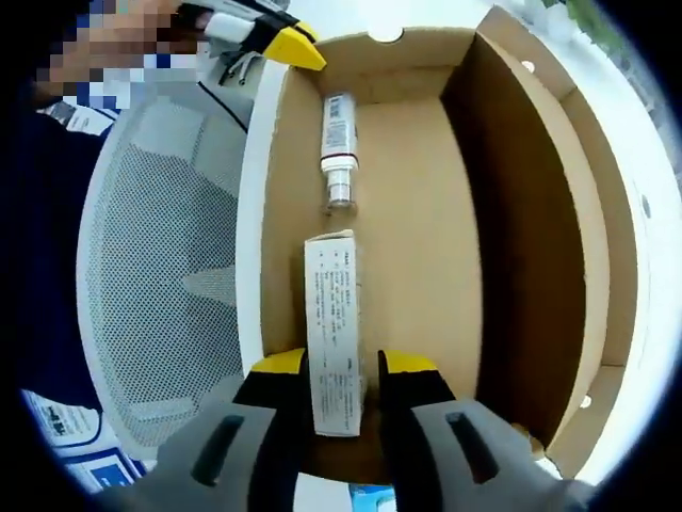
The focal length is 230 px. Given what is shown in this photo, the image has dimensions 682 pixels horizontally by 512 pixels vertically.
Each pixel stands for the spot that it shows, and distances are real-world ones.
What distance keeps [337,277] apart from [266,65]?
379 mm

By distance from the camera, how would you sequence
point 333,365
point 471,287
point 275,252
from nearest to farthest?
1. point 333,365
2. point 275,252
3. point 471,287

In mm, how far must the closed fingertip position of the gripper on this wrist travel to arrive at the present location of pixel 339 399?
48

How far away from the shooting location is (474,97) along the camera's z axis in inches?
5.30

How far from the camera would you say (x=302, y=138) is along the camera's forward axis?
14.8cm

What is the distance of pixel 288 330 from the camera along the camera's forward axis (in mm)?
120

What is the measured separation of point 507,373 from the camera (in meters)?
0.12

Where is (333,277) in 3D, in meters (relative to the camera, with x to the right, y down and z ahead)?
(-0.004, 0.011, 0.094)

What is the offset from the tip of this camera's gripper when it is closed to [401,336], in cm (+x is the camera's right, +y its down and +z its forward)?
(3.4, 0.8, 3.0)

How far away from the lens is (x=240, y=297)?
201mm

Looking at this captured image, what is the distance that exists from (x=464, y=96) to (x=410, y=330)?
21.3cm

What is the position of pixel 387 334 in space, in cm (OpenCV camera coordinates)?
(3.5, 6.2, 16.0)

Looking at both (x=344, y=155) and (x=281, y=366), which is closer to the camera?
(x=281, y=366)

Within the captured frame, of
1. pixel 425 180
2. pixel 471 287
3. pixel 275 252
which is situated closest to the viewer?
pixel 275 252

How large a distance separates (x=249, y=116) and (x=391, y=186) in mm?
230

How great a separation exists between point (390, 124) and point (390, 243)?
114 mm

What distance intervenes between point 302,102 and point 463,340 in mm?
222

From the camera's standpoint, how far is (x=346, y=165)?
0.16m

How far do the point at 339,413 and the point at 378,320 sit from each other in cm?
9.0

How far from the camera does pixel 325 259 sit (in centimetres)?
9.5

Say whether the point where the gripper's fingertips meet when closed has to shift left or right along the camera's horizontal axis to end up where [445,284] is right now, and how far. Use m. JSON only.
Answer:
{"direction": "right", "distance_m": 0.067}

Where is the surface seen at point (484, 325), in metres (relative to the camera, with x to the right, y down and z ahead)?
(0.109, 0.056, 0.141)

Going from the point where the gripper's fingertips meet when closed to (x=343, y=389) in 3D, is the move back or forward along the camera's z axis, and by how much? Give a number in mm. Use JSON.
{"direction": "back", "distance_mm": 45}

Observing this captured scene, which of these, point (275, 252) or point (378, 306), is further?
point (378, 306)

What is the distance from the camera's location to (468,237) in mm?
154

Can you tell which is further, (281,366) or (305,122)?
(305,122)

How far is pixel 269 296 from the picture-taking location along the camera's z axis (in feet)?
0.36
